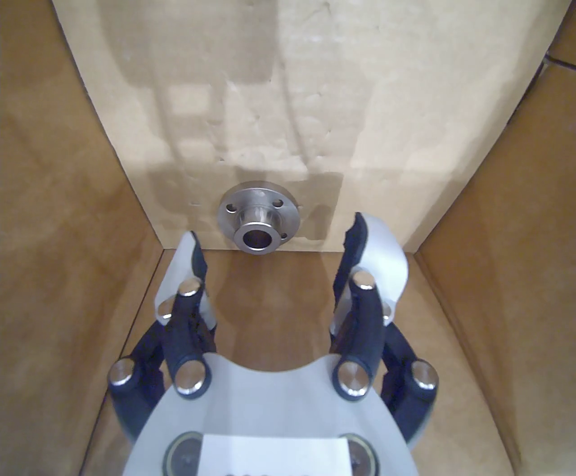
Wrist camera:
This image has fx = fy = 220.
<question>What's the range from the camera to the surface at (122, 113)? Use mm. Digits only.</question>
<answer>104</answer>
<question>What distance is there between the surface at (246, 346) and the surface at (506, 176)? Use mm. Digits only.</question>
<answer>180</answer>
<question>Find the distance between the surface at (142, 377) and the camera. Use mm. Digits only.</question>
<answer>70</answer>
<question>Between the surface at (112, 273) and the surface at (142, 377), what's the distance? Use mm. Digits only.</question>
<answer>81</answer>
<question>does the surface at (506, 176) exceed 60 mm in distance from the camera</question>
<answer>Yes.</answer>
